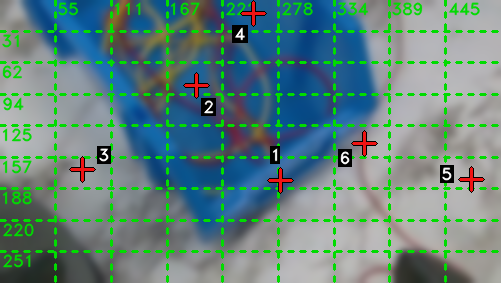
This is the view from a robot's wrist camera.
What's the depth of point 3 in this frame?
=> 46.3 centimeters
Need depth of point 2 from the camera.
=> 49.1 centimeters
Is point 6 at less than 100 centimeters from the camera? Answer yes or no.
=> yes
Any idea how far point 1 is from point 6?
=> 8.7 centimeters
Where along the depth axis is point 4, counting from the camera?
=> 48.6 centimeters
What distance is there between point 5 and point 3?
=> 29.7 centimeters
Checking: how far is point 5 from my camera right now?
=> 47.3 centimeters
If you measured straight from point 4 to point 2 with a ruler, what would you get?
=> 7.1 centimeters
